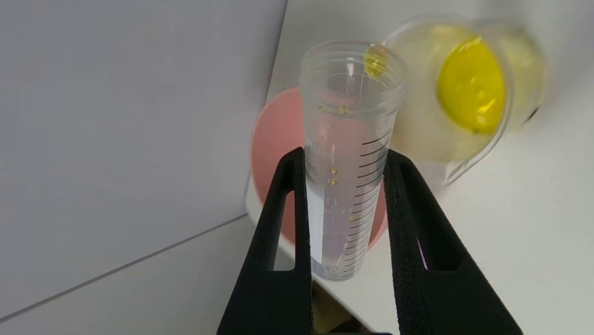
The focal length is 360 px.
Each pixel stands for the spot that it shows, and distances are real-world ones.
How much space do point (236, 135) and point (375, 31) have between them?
19.3 centimetres

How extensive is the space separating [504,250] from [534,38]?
162 millimetres

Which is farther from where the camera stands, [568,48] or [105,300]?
[105,300]

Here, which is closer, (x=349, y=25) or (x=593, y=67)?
(x=593, y=67)

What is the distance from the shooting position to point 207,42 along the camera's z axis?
0.324 m

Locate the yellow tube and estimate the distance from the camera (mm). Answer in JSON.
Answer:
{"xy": [349, 155], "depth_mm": 111}

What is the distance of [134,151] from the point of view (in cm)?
32.7

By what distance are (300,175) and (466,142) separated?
21.5 cm

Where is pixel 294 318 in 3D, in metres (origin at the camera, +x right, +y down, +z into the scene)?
(0.000, 0.029, 0.069)

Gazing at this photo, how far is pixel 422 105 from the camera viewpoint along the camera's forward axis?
297 mm

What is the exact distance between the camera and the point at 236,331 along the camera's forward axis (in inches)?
2.63

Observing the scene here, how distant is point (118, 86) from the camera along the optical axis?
286mm

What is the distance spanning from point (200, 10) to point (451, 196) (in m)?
0.266

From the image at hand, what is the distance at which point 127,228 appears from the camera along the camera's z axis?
1.199 feet

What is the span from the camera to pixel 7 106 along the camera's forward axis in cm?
24.0

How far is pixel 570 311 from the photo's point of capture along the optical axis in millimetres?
256

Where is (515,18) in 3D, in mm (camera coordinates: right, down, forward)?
(152, -104, 240)

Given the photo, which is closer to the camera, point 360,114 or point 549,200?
point 360,114
